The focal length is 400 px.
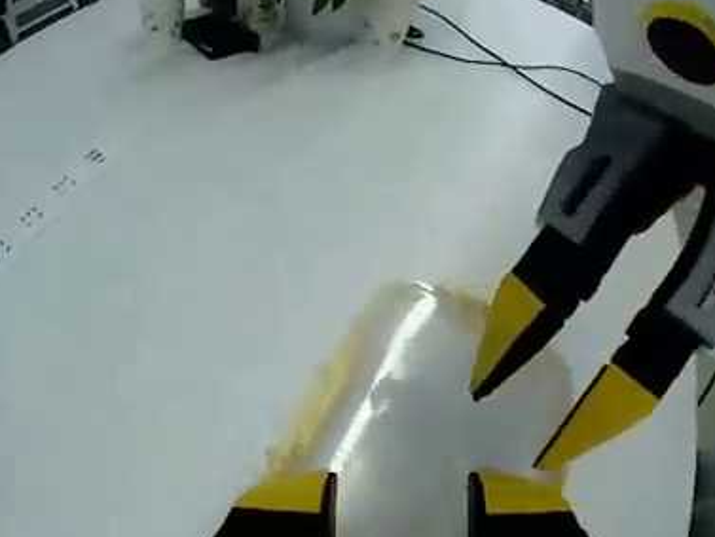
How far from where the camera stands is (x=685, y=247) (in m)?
0.092

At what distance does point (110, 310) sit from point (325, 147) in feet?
0.749

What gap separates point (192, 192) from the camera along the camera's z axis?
29.9 cm

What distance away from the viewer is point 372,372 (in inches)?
9.18

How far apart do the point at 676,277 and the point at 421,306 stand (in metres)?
0.185

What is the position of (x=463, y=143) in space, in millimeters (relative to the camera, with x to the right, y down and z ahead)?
(109, -133, 399)

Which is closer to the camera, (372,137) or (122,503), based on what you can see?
(122,503)

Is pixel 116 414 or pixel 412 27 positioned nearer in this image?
pixel 116 414

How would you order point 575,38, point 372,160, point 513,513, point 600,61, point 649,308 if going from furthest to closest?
1. point 575,38
2. point 600,61
3. point 372,160
4. point 649,308
5. point 513,513

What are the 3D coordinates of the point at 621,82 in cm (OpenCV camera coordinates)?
(8.4, -6.3, 10.0)

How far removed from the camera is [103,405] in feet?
0.629

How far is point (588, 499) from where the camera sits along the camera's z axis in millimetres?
194

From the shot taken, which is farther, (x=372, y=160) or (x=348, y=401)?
(x=372, y=160)

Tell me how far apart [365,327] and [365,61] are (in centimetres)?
38.9

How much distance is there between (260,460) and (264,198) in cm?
19.2

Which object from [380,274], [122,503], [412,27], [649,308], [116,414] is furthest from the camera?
[412,27]

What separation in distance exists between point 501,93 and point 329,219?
0.364m

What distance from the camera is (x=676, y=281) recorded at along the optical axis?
0.297 ft

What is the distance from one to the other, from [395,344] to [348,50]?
43.6 centimetres

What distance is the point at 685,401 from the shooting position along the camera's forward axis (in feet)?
0.810

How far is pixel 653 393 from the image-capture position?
0.089m

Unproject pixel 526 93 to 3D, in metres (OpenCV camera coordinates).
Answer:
(0.246, -0.267, 0.524)

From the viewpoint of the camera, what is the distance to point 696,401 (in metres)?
0.250
